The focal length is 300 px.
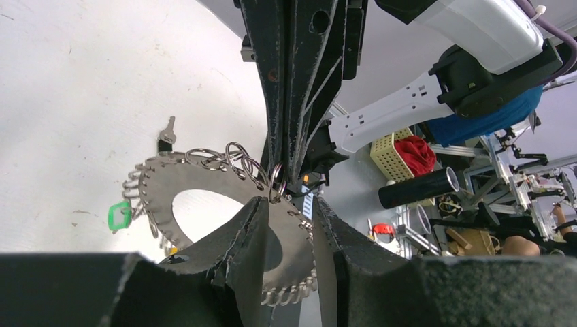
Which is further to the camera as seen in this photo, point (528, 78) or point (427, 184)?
point (427, 184)

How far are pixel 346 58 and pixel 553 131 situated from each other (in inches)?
145.25

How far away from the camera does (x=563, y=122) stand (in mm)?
2805

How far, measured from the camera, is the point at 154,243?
406mm

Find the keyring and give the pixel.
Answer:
(163,194)

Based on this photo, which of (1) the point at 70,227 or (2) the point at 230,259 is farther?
(1) the point at 70,227

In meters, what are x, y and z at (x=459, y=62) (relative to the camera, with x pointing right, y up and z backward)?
(0.237, 0.146, -0.414)

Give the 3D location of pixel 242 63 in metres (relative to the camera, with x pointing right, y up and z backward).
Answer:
(-0.110, 0.228, -0.654)

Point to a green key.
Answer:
[119,215]

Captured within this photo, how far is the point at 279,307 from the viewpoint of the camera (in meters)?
0.514

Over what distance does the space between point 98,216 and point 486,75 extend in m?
0.533

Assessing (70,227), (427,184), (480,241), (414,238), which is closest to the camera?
(70,227)

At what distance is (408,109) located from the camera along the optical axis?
47.1 centimetres

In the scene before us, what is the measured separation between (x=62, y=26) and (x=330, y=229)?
20.11 inches

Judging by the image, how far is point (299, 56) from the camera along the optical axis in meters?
0.142

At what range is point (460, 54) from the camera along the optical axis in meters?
0.414

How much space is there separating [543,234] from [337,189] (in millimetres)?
3248

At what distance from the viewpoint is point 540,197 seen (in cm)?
303.1

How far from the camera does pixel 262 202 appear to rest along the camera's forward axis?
130mm
